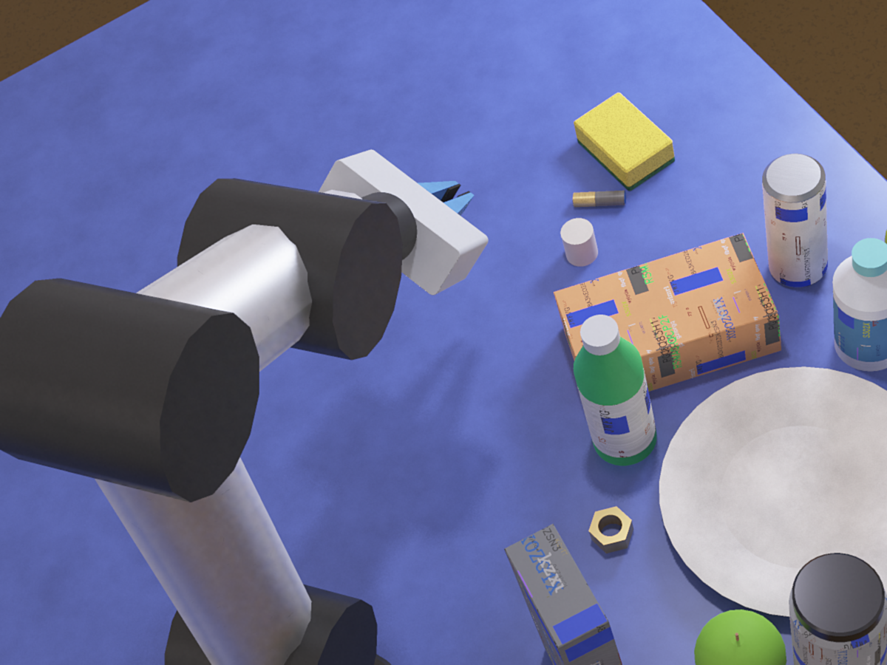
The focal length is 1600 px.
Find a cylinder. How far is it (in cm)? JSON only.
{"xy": [579, 241], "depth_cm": 149.3}
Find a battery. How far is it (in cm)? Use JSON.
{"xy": [599, 199], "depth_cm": 154.4}
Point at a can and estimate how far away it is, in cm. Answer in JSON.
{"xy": [795, 219], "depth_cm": 136.9}
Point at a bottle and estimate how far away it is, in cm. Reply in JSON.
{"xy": [862, 307], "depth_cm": 131.9}
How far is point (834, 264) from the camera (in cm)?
146.1
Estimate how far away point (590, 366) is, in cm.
128.7
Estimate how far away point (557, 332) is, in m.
1.485
